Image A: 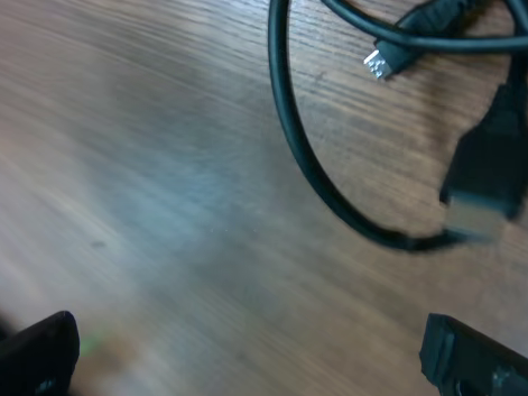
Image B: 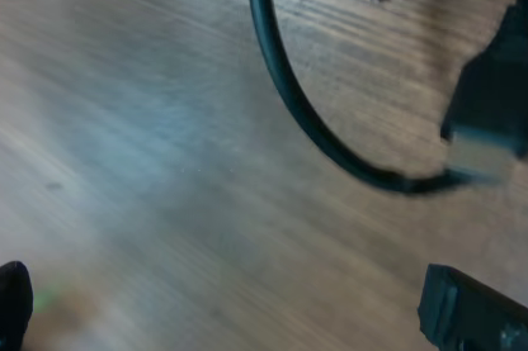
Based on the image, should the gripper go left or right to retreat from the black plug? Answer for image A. left
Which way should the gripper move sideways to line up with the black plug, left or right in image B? right
